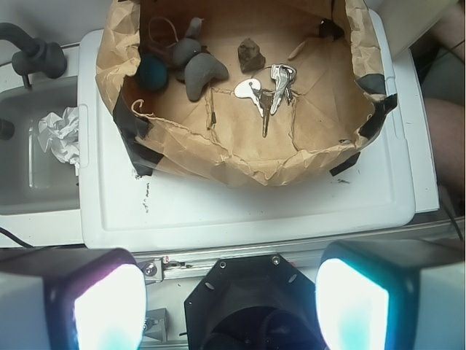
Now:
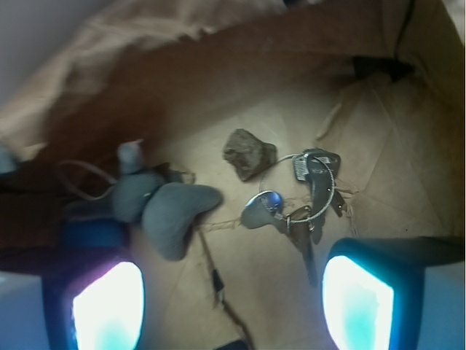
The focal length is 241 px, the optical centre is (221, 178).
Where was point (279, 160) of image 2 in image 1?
[265, 67]
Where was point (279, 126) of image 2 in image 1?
[271, 49]
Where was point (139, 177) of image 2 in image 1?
[193, 41]
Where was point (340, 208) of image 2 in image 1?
[289, 100]
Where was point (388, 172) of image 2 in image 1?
[319, 89]
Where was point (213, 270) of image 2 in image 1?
[212, 113]
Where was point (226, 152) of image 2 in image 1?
[240, 45]
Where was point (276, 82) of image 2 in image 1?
[276, 25]
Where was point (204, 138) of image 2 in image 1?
[227, 42]
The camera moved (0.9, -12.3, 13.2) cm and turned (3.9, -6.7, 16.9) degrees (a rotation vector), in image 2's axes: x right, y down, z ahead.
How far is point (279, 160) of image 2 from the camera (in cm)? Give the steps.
Match in image 1: (265, 67)
Lens distortion: small
With the camera's turn undone = (265, 67) rotated by (-3.9, 6.7, -16.9) degrees = (261, 72)
Disparity in y = 72 - 160 = -88 px
Pixels from centre = 72 - 178 = -106 px
Depth = (focal length * move down - pixels from centre * move ahead) / disparity = (241 * (-12.3) - (-106) * 13.2) / (-88) = (-2964.3 - (-1399.2)) / (-88) = -1565.1 / (-88) = 17.8 cm
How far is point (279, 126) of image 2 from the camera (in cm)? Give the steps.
Match in image 1: (271, 49)
Lens distortion: small
With the camera's turn undone = (271, 49) rotated by (-3.9, 6.7, -16.9) degrees = (261, 54)
Disparity in y = 54 - 126 = -72 px
Pixels from centre = 54 - 178 = -124 px
Depth = (focal length * move down - pixels from centre * move ahead) / disparity = (241 * (-12.3) - (-124) * 13.2) / (-72) = (-2964.3 - (-1636.8)) / (-72) = -1327.5 / (-72) = 18.4 cm
